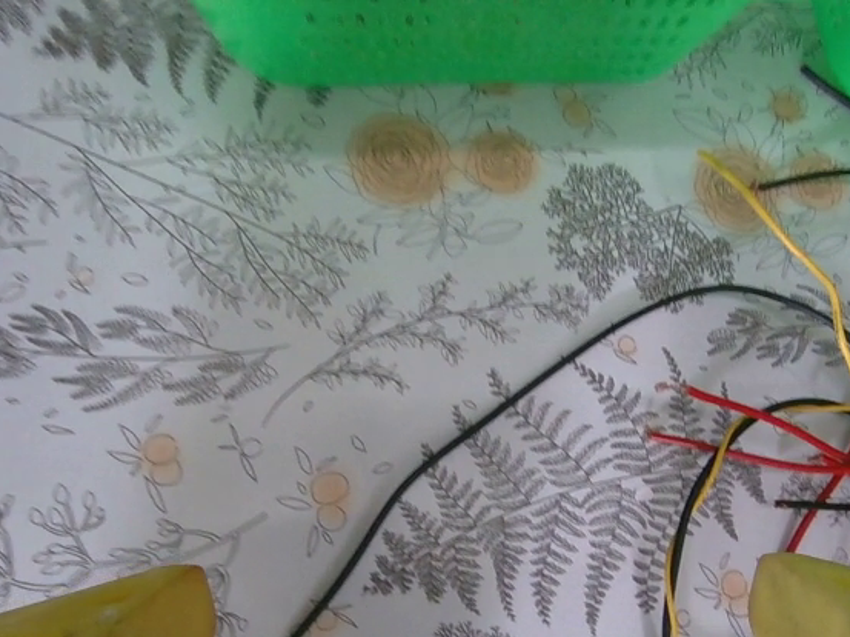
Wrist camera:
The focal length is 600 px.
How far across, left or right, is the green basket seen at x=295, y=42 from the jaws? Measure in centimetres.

Left: 6.0 centimetres.

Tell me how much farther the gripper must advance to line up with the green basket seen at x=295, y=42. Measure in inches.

6.1 inches.

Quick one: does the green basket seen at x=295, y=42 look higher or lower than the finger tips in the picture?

Higher.

